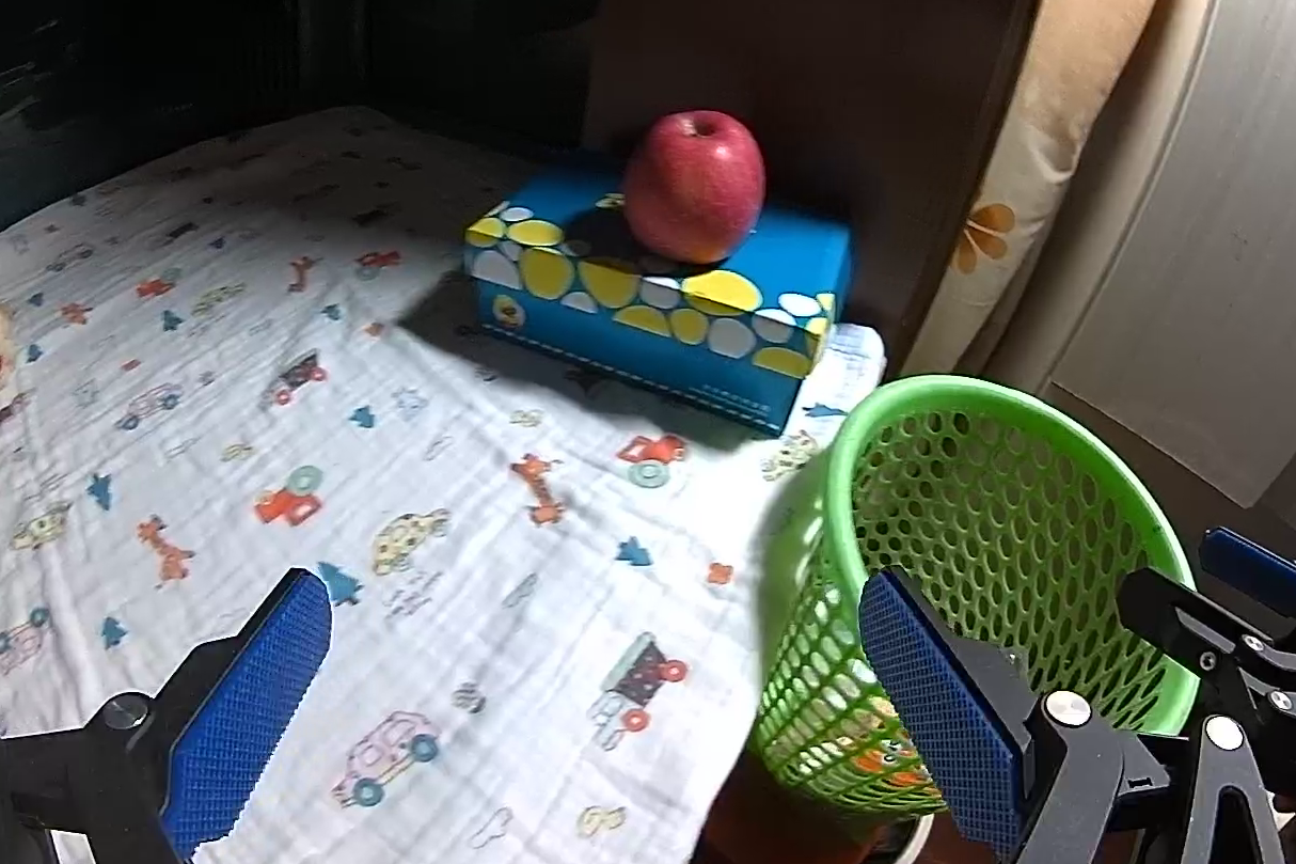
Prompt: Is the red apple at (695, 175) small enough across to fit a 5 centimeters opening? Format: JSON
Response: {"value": false}

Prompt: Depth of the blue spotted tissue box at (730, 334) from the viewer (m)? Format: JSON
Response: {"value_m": 0.357}

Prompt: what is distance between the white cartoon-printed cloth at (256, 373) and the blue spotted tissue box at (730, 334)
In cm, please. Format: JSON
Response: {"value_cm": 30.6}

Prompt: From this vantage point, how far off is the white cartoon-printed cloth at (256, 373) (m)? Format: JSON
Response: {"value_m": 0.404}

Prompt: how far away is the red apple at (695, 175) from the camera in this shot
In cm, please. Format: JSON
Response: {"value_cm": 33.4}

